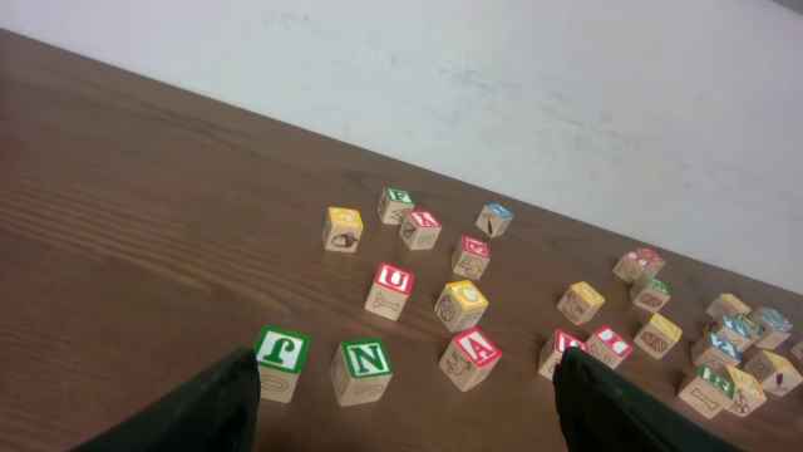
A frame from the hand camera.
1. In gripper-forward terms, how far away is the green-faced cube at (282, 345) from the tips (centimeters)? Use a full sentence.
The along-axis distance from the fingertips to the green-faced cube at (282, 345) works out to 11.8 cm.
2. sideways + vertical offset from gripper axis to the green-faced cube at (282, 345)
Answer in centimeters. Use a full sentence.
To line the gripper up with the green-faced cube at (282, 345) in its own frame, it should move 7.3 cm to the left and 10.0 cm down.
